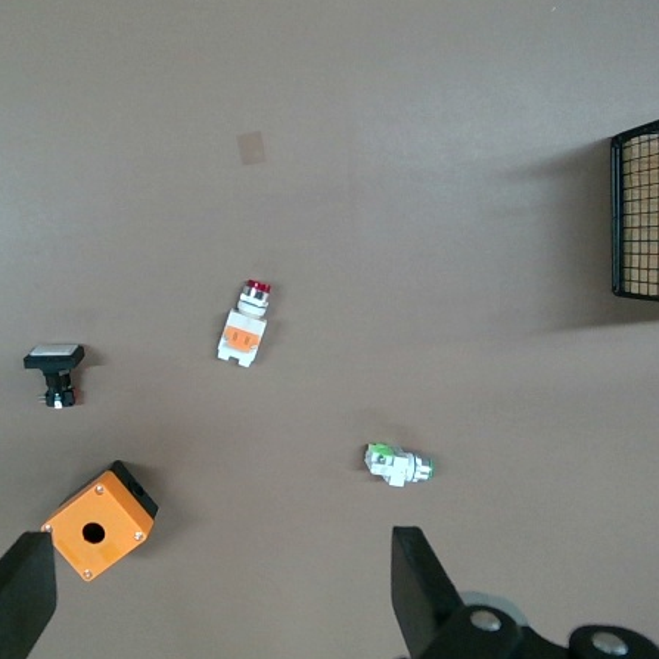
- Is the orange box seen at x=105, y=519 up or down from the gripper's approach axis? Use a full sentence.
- In the gripper's own frame, pointing straight at the orange box seen at x=105, y=519 requires the gripper to move down.
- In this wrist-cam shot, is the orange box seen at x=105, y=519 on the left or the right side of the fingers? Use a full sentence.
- Relative to my fingers, the orange box is on my left.
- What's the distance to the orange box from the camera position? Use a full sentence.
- The camera depth at the orange box is 538 mm.
